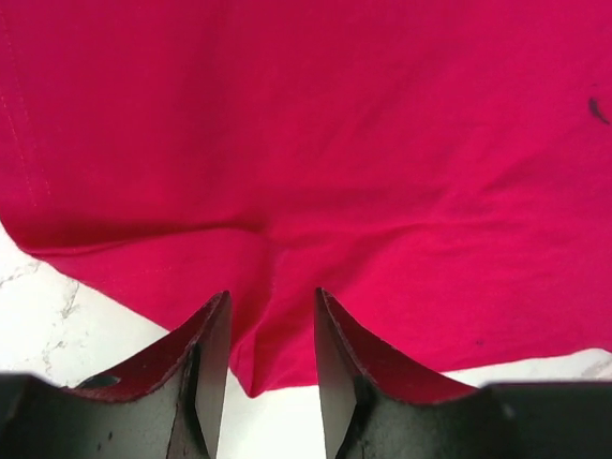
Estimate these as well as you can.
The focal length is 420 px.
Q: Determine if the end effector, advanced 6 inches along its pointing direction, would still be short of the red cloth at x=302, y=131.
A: Nope.
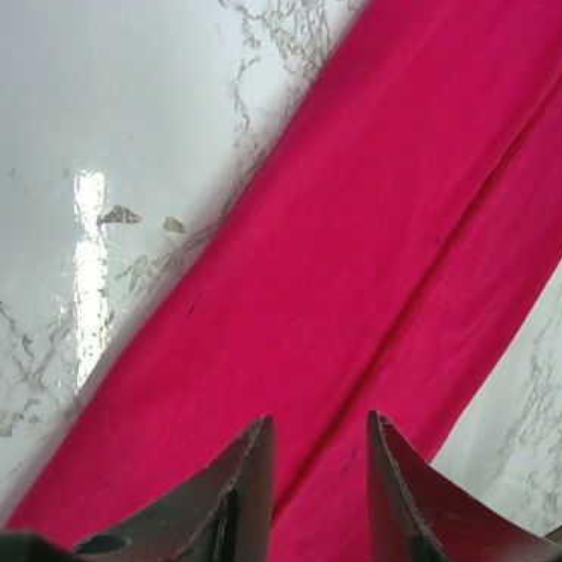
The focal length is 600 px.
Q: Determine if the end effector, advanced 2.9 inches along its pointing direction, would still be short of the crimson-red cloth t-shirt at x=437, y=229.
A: Yep.
